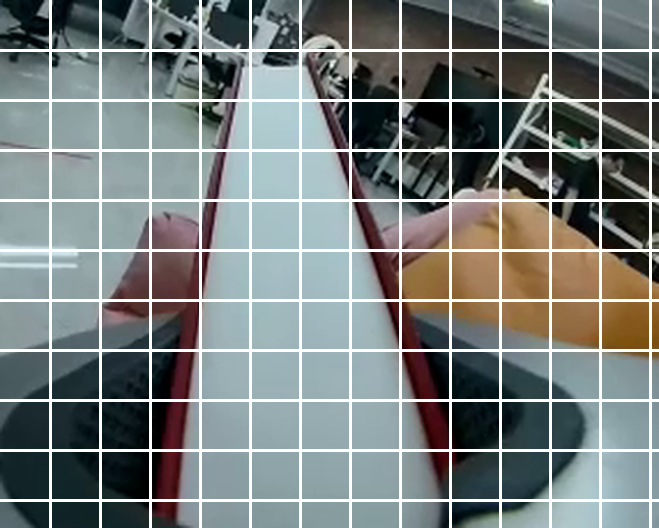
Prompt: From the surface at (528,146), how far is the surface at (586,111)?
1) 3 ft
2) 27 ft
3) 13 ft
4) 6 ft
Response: 1

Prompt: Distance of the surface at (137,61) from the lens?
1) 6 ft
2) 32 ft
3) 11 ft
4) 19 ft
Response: 3

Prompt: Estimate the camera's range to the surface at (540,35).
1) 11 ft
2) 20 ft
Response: 1

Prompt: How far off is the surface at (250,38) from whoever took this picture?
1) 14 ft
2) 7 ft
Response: 2

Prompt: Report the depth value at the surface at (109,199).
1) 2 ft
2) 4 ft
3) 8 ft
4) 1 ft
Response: 2

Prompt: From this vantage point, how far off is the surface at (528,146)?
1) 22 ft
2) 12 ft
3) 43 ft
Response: 2

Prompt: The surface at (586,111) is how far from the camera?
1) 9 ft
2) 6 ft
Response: 1

